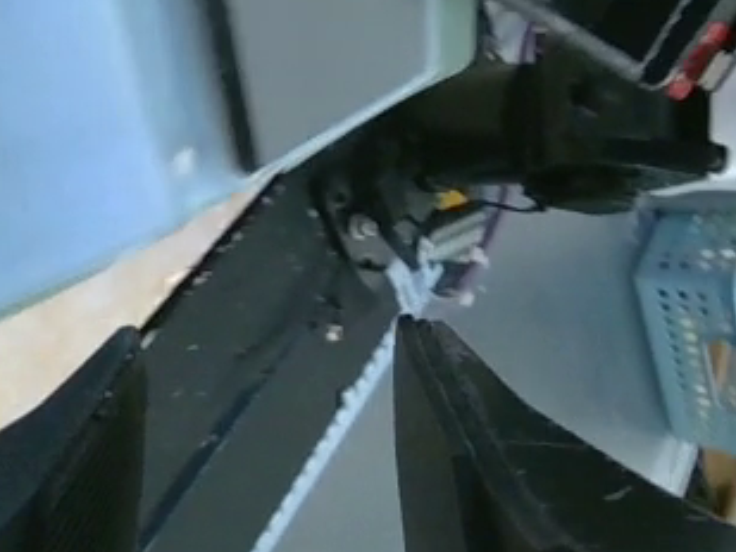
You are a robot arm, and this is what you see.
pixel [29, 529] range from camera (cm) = 8
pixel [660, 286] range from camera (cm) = 84
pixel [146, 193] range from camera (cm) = 20
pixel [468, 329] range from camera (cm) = 62
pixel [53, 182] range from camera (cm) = 19
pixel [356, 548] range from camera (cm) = 53
